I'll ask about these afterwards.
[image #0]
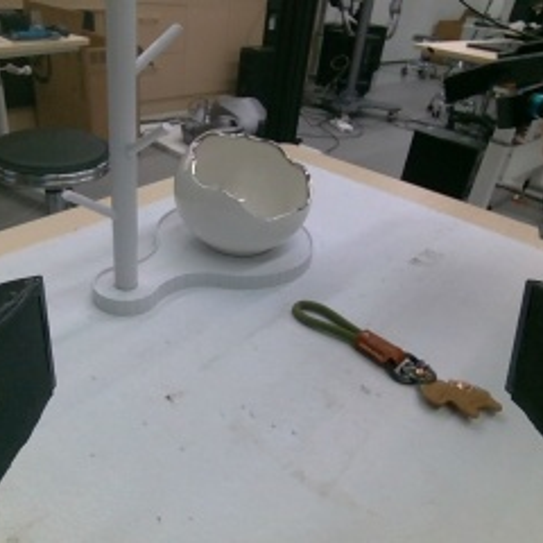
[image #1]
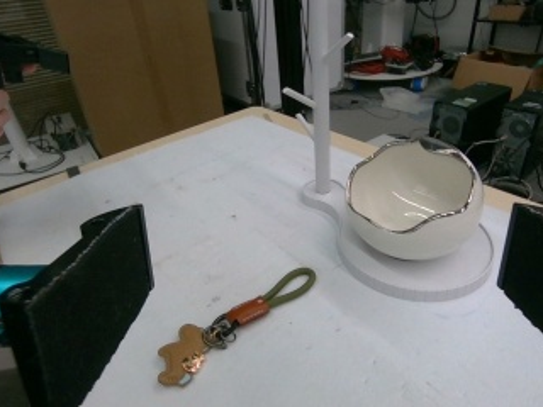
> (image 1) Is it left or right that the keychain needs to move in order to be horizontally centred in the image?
right
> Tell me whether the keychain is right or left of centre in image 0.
right
